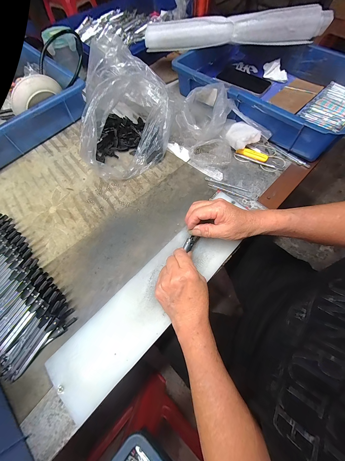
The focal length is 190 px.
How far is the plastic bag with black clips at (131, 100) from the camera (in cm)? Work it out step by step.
Edges: (119, 37), (102, 178)
Actual size ≈ 30.7 cm
Apparent size = √((119 − 102)² + (178 − 37)²) = 142 px
Depth = focal length × actual size / apparent size = 190 × 30.7 / 142 = 41.1 cm
